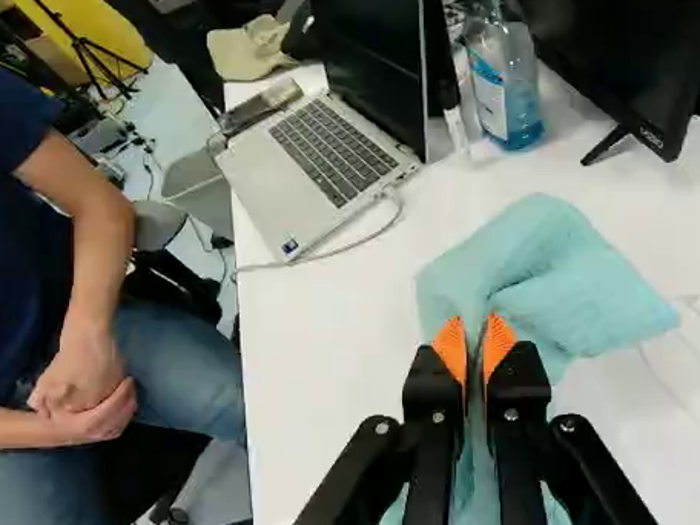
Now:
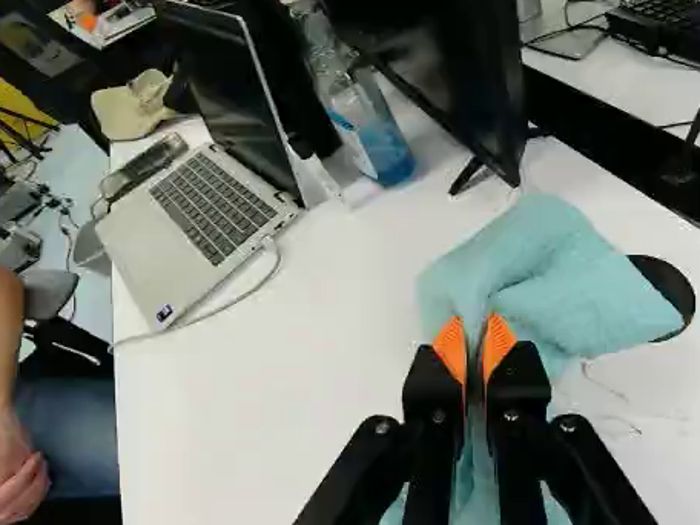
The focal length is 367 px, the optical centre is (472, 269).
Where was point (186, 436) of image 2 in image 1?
[313, 364]
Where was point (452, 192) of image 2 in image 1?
[584, 162]
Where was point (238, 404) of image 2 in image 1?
[365, 341]
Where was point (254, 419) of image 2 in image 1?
[381, 358]
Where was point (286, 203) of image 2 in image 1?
[407, 155]
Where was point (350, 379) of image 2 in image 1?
hidden
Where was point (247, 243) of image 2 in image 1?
[370, 189]
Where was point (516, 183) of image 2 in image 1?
[672, 158]
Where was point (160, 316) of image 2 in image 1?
[286, 249]
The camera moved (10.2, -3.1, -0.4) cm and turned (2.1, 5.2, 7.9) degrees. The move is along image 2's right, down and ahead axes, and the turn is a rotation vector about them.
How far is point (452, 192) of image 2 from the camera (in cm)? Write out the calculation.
Same point in image 1: (584, 162)
Lens distortion: small
With the camera's turn undone = (584, 162) rotated by (-2.1, -5.2, -7.9) degrees = (533, 167)
Parallax in x = 533 - 452 = 81 px
Pixels from centre = 533 - 472 = 61 px
Depth = (focal length * move right - pixels from centre * move ahead) / parallax = (367 * 10.2 - 61 * (-0.4)) / 81 = (3743.4 - (-24.4)) / 81 = 3767.8 / 81 = 46.5 cm
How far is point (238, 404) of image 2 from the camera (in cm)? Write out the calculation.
Same point in image 1: (365, 341)
Lens distortion: small
With the camera's turn undone = (365, 341) rotated by (-2.1, -5.2, -7.9) degrees = (339, 374)
Parallax in x = 339 - 238 = 101 px
Pixels from centre = 339 - 472 = -133 px
Depth = (focal length * move right - pixels from centre * move ahead) / parallax = (367 * 10.2 - (-133) * (-0.4)) / 101 = (3743.4 - 53.2) / 101 = 3690.2 / 101 = 36.5 cm
